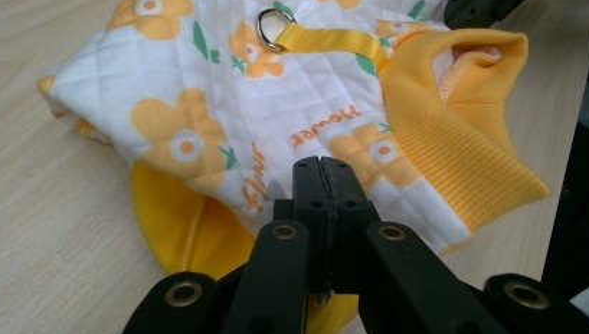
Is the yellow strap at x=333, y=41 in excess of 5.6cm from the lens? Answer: Yes.
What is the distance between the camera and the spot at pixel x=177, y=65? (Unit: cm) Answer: It's about 8.9cm away.
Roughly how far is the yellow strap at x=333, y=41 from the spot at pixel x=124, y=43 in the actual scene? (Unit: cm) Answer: About 8.7cm.
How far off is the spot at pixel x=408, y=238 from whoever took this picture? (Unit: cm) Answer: That's 6.8cm.
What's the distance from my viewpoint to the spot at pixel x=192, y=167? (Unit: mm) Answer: Close to 82mm.
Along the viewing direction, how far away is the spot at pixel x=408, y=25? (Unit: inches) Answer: Approximately 6.0in.
